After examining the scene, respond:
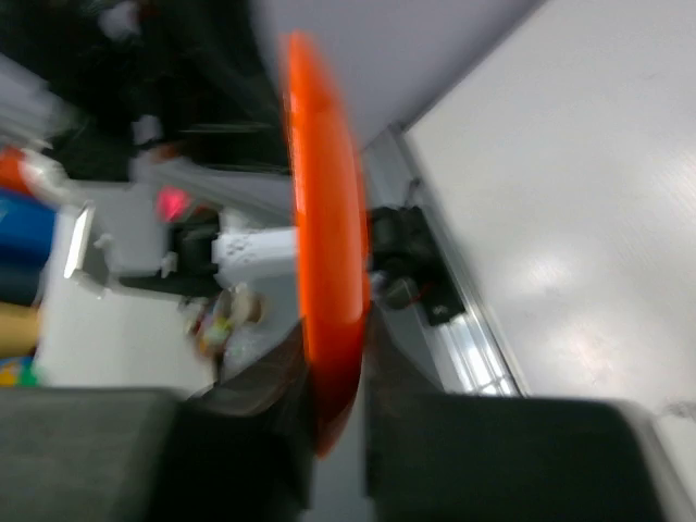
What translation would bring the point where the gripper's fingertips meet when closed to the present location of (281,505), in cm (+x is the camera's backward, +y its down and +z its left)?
(8.5, 1.9, 0.6)

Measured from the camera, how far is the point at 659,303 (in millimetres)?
446

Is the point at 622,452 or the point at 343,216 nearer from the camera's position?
the point at 622,452

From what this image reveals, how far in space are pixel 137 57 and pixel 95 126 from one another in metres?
0.107

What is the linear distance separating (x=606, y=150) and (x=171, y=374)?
2.886 m

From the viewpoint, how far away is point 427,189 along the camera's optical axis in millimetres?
715

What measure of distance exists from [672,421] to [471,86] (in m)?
0.541

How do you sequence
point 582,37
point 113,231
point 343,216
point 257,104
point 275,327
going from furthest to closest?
point 275,327, point 582,37, point 113,231, point 257,104, point 343,216

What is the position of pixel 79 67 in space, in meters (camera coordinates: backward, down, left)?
(-0.268, -0.121, 0.176)

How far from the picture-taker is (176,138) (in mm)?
249

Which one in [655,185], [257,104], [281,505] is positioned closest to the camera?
[281,505]

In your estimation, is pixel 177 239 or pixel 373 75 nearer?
pixel 177 239

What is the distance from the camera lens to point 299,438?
0.207 feet

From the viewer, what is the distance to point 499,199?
61.3cm

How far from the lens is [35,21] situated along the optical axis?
241mm

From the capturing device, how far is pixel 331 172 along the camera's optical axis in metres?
0.097

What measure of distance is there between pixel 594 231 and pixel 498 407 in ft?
1.809

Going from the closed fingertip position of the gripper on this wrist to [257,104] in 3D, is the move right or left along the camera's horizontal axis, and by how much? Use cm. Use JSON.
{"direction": "left", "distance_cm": 4.6}

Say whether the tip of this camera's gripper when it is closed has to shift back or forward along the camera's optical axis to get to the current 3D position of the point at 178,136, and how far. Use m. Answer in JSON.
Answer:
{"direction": "forward", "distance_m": 0.098}

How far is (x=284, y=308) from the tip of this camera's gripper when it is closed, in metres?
0.790

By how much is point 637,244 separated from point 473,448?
53.9 cm

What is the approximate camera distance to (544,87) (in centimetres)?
60.1

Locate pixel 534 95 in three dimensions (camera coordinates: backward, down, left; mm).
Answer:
(-610, -236, -256)

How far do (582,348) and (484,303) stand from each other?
0.454 feet

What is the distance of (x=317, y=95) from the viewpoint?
4.04 inches

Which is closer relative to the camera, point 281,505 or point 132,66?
point 281,505

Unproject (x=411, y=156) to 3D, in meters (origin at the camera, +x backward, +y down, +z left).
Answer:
(-0.761, -0.183, -0.098)
